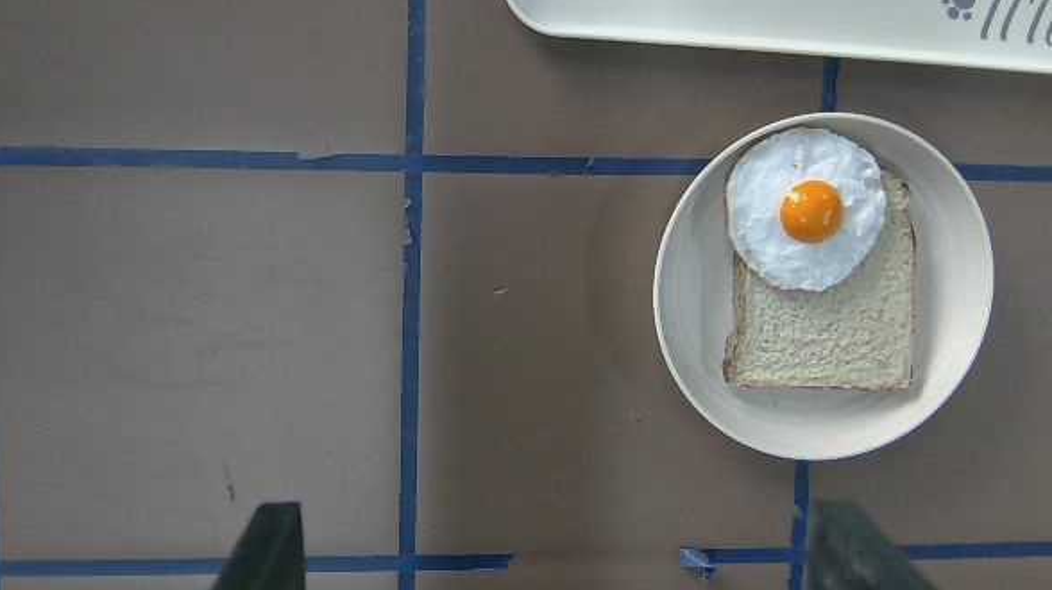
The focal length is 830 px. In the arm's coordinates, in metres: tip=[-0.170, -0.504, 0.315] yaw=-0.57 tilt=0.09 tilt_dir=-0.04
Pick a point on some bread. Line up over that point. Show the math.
Bread: pixel (843, 337)
Where the gripper would land: (466, 289)
Gap right in the image ≈ 0.215 m
Gap up in the image ≈ -0.032 m
Image right, in the arm's axes = (cos(yaw), sin(yaw)) = (cos(-0.57), sin(-0.57)) = (0.842, -0.540)
Image up, in the arm's axes = (-sin(yaw), cos(yaw)) = (0.540, 0.842)
Move = gap right × image right + gap up × image up = 0.215 × (0.842, -0.540) + (-0.032) × (0.540, 0.842) = (0.164, -0.143) m
New position = tip + move = (-0.170, -0.504) + (0.164, -0.143) = (-0.006, -0.647) m
Length of the move = √(0.164² + (-0.143)²) = 0.218 m
Lined up before the move (within 0.02 m)? 0.218 ≥ 0.02, so no
